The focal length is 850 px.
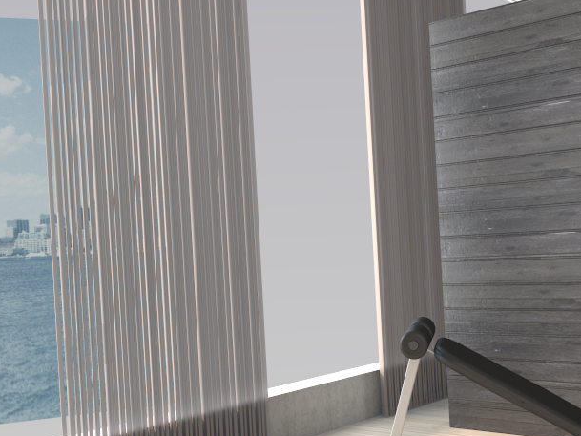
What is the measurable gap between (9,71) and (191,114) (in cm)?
3010

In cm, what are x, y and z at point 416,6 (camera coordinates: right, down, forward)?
(78, -130, 521)

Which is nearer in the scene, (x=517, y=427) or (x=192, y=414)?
(x=192, y=414)

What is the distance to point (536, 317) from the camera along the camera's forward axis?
13.3ft

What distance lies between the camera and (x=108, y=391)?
11.4 feet

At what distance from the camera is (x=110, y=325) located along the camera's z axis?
3.49 metres

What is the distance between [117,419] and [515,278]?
200 centimetres

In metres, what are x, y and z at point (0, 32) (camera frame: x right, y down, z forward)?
(-10.46, -6.68, 31.89)

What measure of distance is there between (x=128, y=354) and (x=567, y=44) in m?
2.44

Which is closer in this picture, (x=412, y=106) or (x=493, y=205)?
(x=493, y=205)

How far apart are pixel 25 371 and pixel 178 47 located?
29.9 meters

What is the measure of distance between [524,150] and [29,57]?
30.5m

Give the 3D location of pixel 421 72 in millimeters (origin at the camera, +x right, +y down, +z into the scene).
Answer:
(805, -898, 5198)

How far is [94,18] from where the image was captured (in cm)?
351

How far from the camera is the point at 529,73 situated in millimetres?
4064

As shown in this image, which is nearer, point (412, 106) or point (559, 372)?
point (559, 372)

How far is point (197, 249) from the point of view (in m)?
3.82

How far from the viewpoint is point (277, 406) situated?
4.23 meters

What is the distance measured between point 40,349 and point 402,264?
2889cm

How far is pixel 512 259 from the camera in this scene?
4139mm

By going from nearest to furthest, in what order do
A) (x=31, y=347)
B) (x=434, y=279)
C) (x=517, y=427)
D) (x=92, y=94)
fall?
(x=92, y=94) < (x=517, y=427) < (x=434, y=279) < (x=31, y=347)

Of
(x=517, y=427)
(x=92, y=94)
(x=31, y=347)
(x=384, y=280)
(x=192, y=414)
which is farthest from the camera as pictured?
(x=31, y=347)

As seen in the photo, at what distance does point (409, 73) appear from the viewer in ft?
16.8
